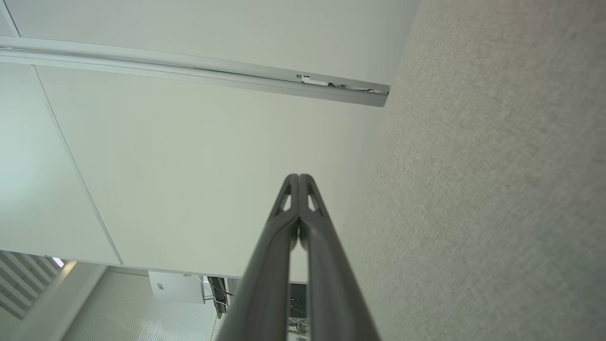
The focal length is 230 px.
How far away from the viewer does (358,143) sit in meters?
0.75

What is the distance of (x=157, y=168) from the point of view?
0.80 meters

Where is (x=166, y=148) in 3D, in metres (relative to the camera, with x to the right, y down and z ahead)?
(-0.446, -0.066, 0.756)

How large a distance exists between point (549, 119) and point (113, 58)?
0.86 m

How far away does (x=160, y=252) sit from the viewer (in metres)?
1.06

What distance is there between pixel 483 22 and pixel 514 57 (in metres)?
0.05

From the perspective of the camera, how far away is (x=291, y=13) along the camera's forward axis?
553mm

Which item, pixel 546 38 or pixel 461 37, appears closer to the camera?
pixel 546 38

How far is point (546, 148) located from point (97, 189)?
1171 millimetres

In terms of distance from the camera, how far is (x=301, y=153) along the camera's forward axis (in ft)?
2.52

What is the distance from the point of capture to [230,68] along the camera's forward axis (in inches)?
24.73

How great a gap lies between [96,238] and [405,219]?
4.289 feet

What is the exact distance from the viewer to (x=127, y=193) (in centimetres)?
86.2

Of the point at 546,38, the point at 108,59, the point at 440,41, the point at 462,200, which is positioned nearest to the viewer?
the point at 546,38

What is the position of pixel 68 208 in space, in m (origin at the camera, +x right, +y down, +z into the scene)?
(-0.953, 0.164, 0.907)

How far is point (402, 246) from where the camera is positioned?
0.25m

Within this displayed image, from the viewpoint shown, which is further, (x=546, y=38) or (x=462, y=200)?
(x=462, y=200)

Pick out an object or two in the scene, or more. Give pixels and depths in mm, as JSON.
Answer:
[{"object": "pale wall", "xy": [189, 166], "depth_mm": 796}]
